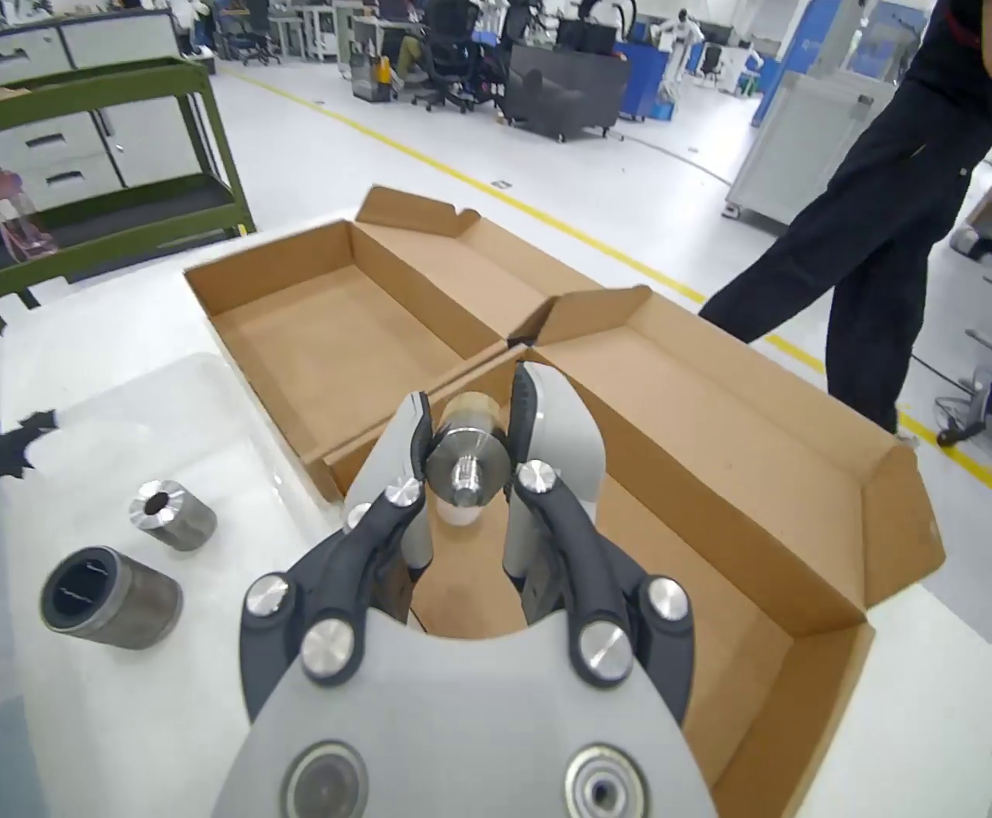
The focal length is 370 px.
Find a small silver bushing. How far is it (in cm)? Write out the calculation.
Location: (171, 514)
Edge pixels: (137, 492), (209, 538)
Size in pixels = sqrt((209 - 137)**2 + (538 - 492)**2) = 85 px
Physical size ~ 6.2 cm
Distance from the camera = focal length * physical size / size in pixels = 370 * 6.2 / 85 = 27.0 cm
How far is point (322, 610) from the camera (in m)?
0.063
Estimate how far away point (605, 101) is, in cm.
290.1
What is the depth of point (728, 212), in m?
2.238
